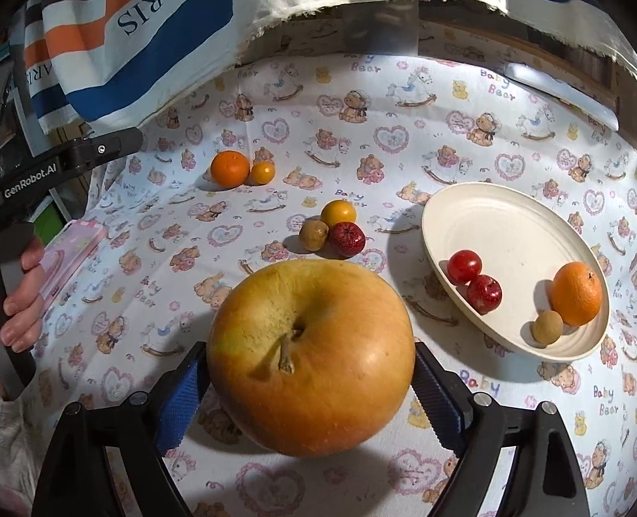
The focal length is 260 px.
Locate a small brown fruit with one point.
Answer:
[546, 326]

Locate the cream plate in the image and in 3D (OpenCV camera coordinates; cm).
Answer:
[503,223], at (18.1, -3.6, 20.9)

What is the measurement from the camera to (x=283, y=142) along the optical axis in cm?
29.1

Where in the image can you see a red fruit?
[347, 238]

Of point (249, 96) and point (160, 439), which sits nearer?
point (160, 439)

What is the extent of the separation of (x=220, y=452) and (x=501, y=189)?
32.9 cm

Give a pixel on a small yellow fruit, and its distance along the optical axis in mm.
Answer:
[263, 172], 291 mm

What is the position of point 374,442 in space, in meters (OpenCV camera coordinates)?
(0.030, 0.096, 0.110)

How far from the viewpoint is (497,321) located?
14.6cm

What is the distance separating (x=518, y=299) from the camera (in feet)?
0.509

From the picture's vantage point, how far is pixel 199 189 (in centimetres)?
31.8

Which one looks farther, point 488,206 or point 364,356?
point 488,206

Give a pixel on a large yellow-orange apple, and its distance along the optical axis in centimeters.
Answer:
[311, 356], 7.4 centimeters

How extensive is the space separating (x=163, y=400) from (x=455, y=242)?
0.731 ft

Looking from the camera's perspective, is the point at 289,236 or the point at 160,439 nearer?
the point at 160,439

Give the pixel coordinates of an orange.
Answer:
(230,168)

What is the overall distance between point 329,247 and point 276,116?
175mm

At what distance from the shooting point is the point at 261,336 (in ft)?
0.260

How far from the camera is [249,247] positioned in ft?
0.736

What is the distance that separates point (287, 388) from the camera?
7.0 cm

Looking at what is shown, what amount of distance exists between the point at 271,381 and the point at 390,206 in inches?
8.57

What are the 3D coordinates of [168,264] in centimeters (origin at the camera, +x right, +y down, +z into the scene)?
(-14.2, 0.5, 21.9)

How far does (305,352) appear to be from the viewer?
75mm
